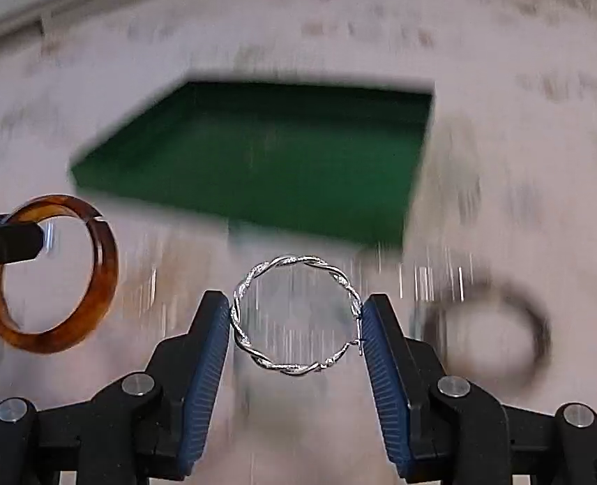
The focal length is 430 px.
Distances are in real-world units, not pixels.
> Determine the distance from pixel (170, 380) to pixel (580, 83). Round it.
62 cm
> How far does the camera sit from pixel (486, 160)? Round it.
35 cm
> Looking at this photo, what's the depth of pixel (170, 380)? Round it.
8 cm
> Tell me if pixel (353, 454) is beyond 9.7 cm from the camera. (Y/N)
Y
